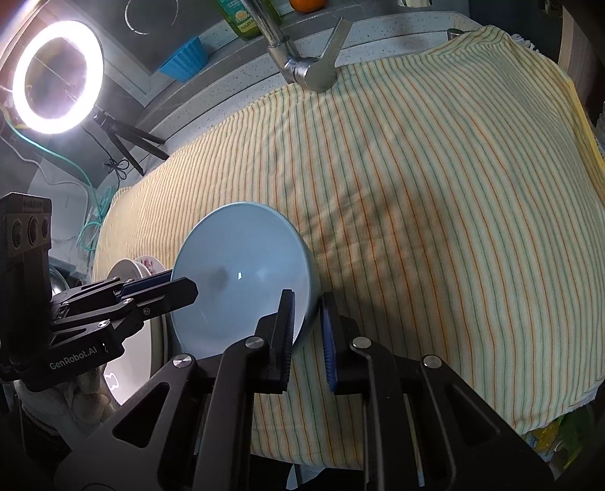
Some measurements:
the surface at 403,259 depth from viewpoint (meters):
0.154
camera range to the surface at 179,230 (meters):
0.259
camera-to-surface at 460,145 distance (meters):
0.156
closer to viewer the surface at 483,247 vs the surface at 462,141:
surface at 483,247
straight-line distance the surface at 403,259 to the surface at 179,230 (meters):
0.248
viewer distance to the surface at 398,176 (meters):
0.173
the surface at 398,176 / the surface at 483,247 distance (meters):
0.087
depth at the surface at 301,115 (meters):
0.239
